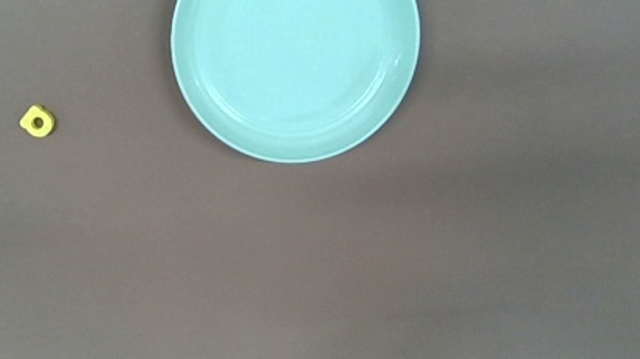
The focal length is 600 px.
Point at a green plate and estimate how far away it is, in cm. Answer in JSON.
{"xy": [295, 34], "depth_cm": 49.5}
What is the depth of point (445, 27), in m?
0.50
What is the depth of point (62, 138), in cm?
53.5
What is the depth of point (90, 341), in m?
0.61
